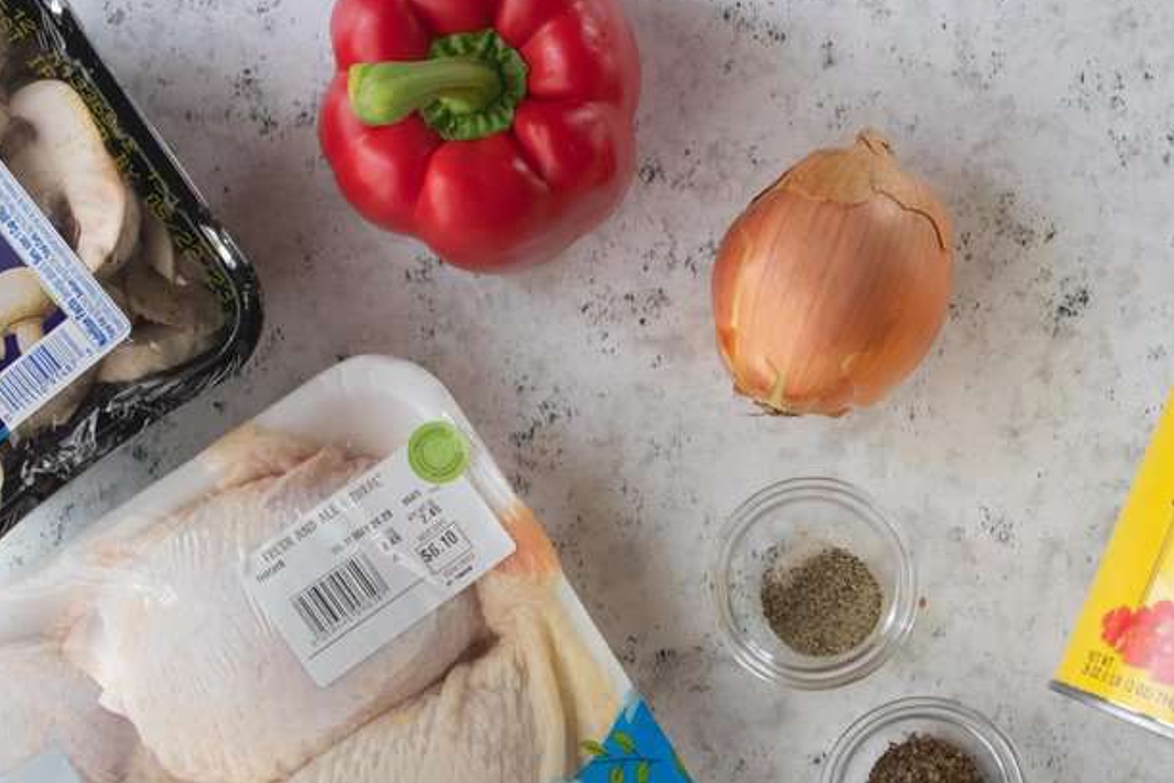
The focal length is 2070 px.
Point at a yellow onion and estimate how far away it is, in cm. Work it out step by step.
Location: (833, 281)
Edge pixels: (768, 405), (894, 156)
Span in pixels = √((894 - 768)² + (405 - 156)²) = 279 px
True span ≈ 7.7 cm
Distance from the camera = focal length · true span / span in pixels = 2070 · 7.7 / 279 = 57.1 cm
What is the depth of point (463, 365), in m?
0.62
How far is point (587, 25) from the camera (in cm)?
56.2
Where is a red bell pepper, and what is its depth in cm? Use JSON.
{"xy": [482, 96], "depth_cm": 56.1}
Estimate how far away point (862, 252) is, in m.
0.56
